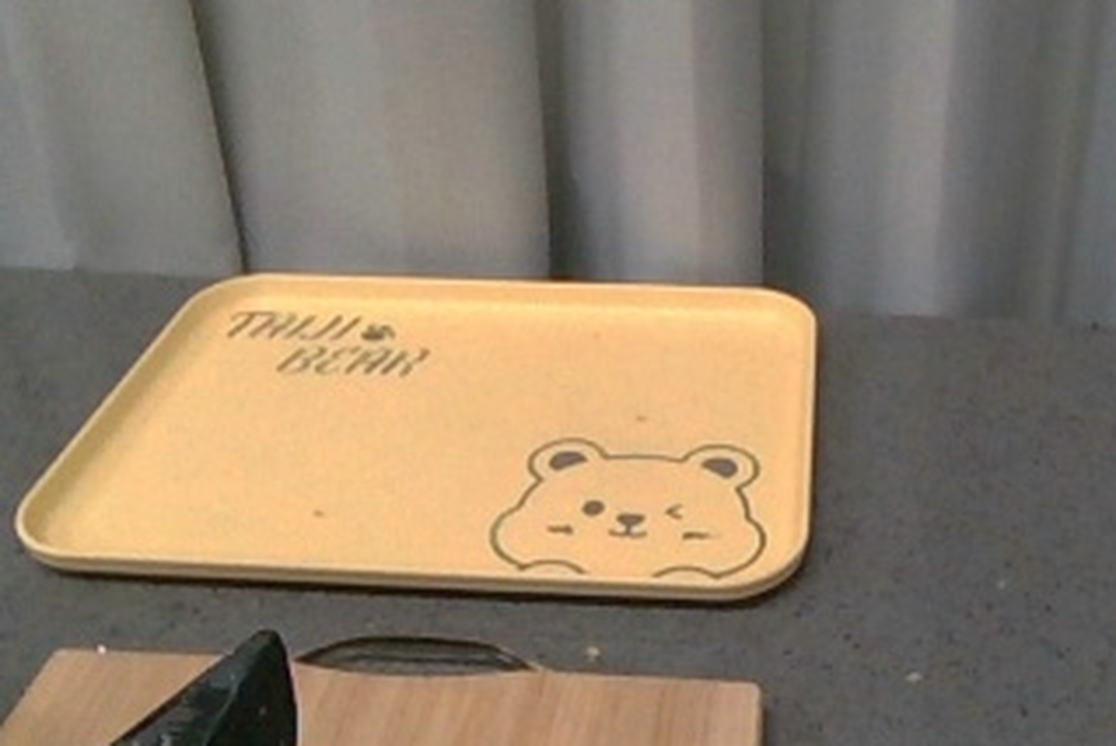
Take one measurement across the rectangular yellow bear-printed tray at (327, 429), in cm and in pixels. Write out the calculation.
True span ~ 31.4 cm
Edges: (93, 418), (809, 448)
Span in pixels = sqrt((809 - 93)**2 + (448 - 418)**2) = 717 px
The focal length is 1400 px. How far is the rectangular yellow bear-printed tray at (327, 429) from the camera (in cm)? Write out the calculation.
Distance from the camera = focal length * true span / span in pixels = 1400 * 31.4 / 717 = 61.3 cm
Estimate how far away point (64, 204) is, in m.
0.72
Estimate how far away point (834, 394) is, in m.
0.65
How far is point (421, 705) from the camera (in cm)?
44.8
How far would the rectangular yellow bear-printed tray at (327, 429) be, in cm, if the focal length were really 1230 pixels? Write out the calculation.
Distance from the camera = focal length * true span / span in pixels = 1230 * 31.4 / 717 = 53.9 cm
